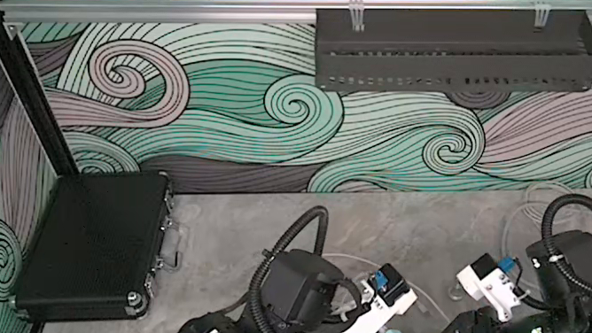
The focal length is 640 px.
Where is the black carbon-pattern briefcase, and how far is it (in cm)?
(99, 241), 109.1 cm
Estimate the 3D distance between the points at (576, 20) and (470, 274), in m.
0.477
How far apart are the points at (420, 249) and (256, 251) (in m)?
0.294
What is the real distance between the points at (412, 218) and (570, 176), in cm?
32.1
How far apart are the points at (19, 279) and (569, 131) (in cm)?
97.9
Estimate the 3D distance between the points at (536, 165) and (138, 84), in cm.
73.7
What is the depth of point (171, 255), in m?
1.143
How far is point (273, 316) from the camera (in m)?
0.572
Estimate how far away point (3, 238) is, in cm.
102.6
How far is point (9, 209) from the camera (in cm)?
103.8
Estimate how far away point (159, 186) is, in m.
1.181
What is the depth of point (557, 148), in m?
1.208
